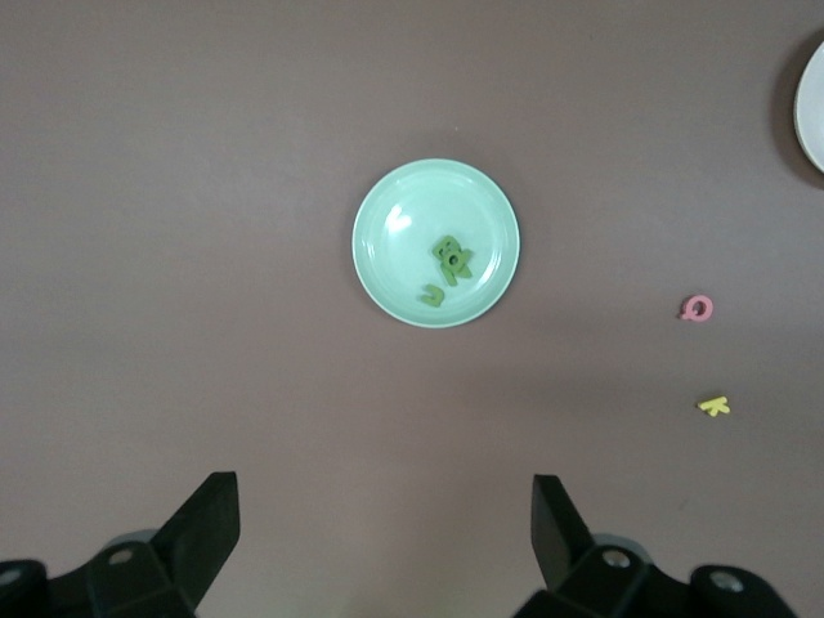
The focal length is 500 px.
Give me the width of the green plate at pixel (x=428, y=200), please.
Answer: 19.9 centimeters
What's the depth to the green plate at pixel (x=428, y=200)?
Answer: 61.0 centimeters
